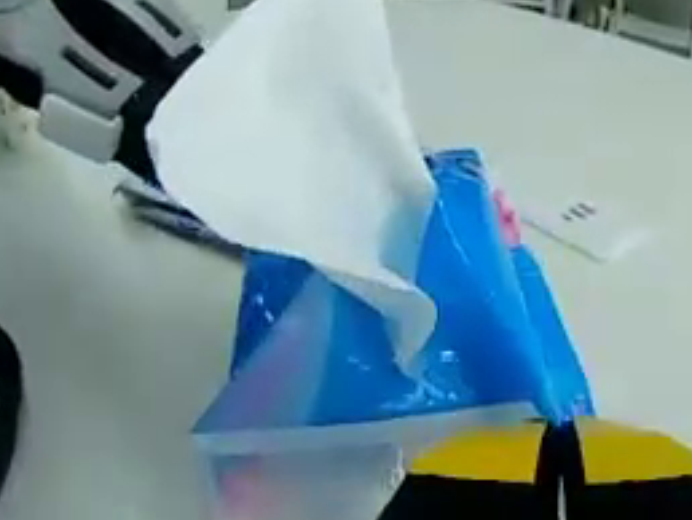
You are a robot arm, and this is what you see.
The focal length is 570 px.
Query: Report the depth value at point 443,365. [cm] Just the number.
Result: 13.2
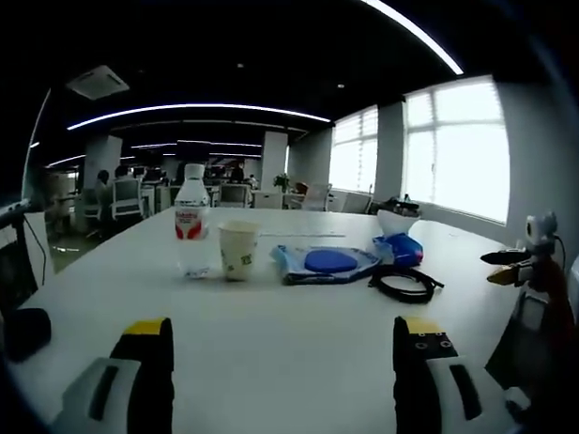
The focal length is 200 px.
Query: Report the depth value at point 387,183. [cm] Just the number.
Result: 295.9
